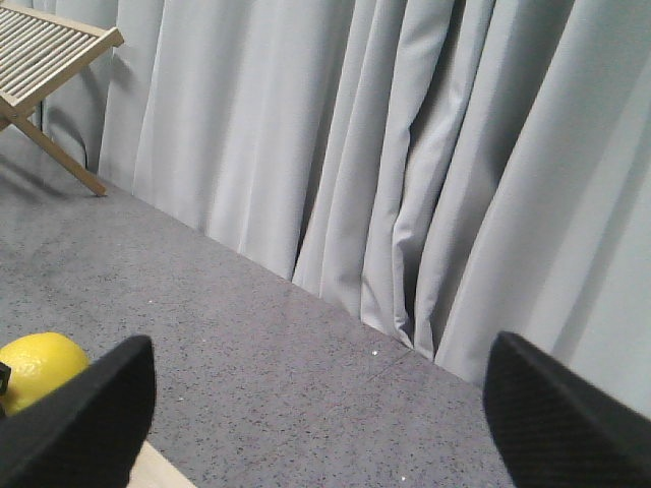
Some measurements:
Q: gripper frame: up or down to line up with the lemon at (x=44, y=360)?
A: Down.
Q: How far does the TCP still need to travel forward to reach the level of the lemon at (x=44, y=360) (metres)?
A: 0.185 m.
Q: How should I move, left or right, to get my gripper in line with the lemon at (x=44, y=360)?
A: Left.
